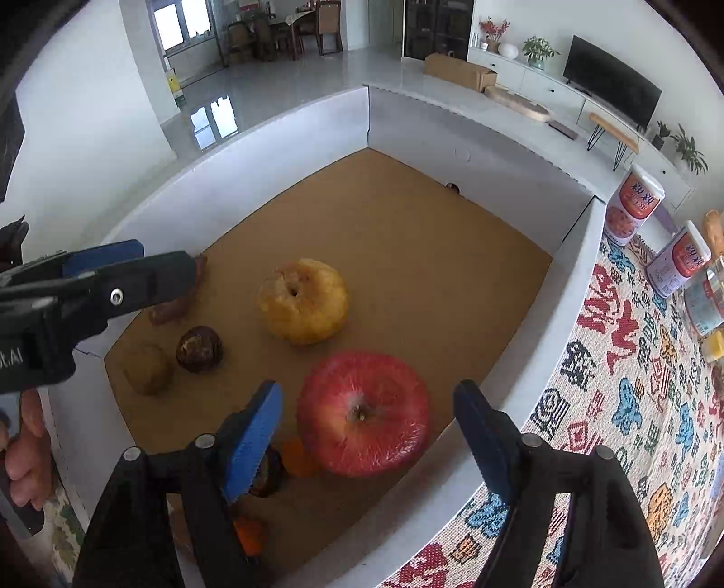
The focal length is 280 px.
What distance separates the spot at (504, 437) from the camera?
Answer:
7.2 centimetres
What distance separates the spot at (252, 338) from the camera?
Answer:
21.6 centimetres
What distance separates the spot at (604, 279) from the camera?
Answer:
24.9 centimetres
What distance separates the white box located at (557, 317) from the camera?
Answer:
12.2 centimetres
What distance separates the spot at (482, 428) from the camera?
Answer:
8.0 centimetres
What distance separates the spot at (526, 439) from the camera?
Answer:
6.8 centimetres
